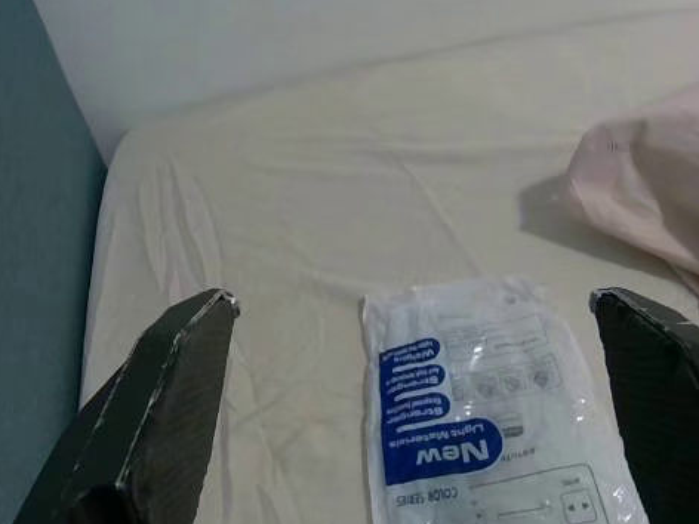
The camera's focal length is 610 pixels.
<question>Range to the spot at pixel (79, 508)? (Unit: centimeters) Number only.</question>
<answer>6.6</answer>
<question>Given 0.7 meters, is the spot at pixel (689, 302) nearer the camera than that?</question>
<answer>yes</answer>
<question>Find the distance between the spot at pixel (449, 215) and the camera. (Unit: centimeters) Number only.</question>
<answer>64.9</answer>
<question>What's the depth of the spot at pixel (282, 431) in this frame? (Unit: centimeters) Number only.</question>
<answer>50.7</answer>
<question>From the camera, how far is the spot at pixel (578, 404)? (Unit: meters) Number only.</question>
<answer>0.460</answer>
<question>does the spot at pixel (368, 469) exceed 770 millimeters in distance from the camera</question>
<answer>no</answer>
